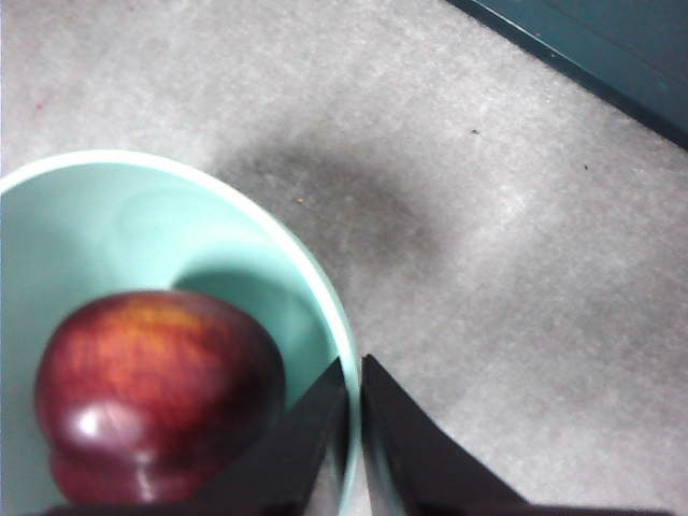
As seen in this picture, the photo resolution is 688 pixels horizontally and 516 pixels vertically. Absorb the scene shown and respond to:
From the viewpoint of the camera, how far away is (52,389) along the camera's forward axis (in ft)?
0.35

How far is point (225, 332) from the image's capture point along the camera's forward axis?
0.12m

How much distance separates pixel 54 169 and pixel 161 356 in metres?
0.05

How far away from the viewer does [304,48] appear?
0.533ft

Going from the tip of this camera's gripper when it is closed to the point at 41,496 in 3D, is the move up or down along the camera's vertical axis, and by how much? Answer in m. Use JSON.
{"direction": "down", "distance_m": 0.038}

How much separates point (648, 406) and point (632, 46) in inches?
4.10

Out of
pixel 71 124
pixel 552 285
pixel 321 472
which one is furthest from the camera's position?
pixel 71 124

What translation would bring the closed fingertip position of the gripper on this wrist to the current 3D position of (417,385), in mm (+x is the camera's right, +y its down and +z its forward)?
(20, 12, 33)

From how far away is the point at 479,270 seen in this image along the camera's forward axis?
0.15 m

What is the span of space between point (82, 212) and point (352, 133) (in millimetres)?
85

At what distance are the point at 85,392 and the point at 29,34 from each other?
0.15 meters

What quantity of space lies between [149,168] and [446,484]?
97 mm

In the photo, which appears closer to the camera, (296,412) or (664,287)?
(296,412)

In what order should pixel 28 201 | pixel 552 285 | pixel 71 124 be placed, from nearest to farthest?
pixel 28 201
pixel 552 285
pixel 71 124

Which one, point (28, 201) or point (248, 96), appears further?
point (248, 96)

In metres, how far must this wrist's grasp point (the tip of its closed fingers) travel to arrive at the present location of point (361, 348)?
0.04

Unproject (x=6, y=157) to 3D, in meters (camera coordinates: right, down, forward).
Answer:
(-0.134, -0.039, 0.188)

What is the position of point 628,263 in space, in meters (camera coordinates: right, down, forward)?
(0.081, 0.002, 0.143)

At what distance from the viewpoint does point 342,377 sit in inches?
4.26

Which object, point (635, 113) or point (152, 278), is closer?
point (635, 113)

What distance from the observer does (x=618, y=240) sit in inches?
5.64

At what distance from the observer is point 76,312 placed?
0.12 meters

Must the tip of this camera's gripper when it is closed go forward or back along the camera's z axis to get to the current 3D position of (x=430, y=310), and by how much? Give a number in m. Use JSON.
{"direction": "forward", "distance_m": 0.032}

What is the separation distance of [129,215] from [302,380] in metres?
0.07

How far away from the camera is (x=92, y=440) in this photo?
0.10m

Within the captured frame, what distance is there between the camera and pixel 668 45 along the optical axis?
136mm

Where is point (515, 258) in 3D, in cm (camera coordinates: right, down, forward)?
(5.0, 0.1, 14.9)
